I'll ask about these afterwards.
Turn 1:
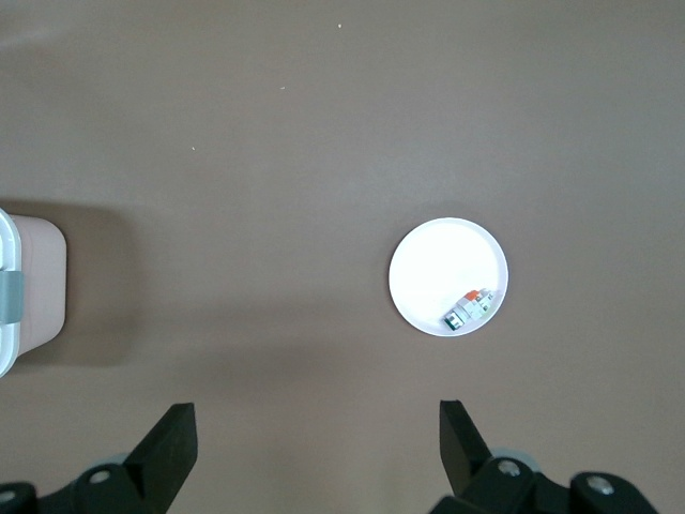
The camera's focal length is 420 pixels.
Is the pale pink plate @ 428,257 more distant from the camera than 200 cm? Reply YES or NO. NO
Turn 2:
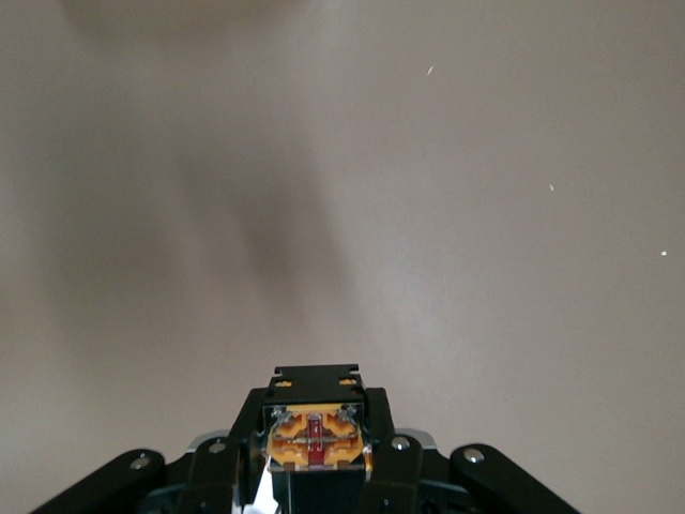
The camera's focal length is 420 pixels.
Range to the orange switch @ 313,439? 13.5 cm
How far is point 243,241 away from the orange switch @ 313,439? 29.9 cm
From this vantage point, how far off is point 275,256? 40.9 cm
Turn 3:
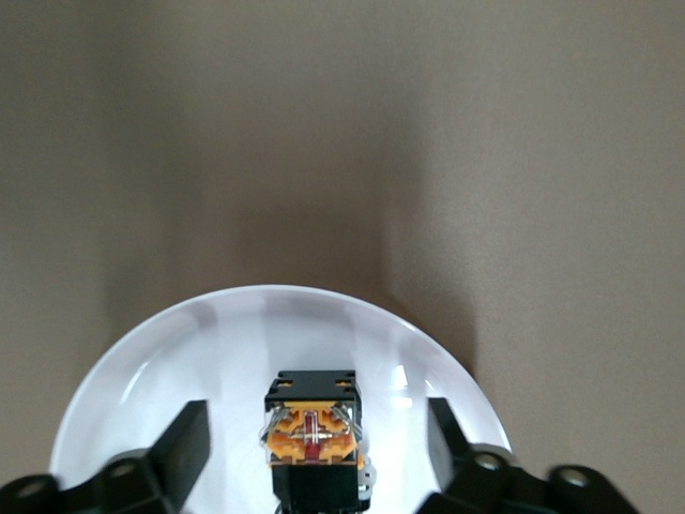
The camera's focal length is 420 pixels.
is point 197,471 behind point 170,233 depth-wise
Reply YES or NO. NO
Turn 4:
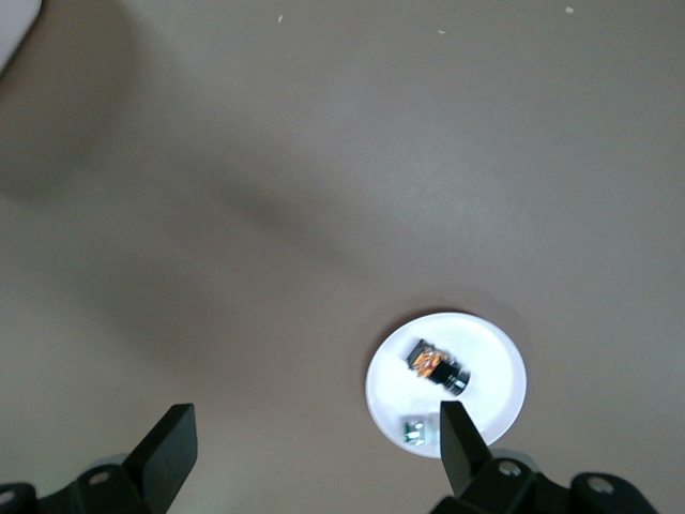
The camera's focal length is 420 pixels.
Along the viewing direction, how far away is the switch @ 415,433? 49.0 cm
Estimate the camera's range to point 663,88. 42.4 cm
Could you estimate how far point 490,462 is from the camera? 10.9 cm
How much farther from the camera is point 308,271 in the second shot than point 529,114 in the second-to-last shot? 25.3 cm
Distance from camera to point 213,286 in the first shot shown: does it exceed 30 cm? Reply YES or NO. YES
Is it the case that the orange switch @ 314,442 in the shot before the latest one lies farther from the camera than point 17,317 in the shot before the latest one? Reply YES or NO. NO
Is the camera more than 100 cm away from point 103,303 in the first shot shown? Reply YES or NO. NO
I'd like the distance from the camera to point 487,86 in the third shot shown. 15.6 cm
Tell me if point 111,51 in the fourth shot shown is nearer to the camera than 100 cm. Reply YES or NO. YES
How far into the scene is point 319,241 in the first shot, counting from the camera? 65.3 cm
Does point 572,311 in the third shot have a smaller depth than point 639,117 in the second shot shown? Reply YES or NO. YES
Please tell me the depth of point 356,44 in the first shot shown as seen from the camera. 63.4 cm
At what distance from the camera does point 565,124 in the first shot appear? 64.1 cm
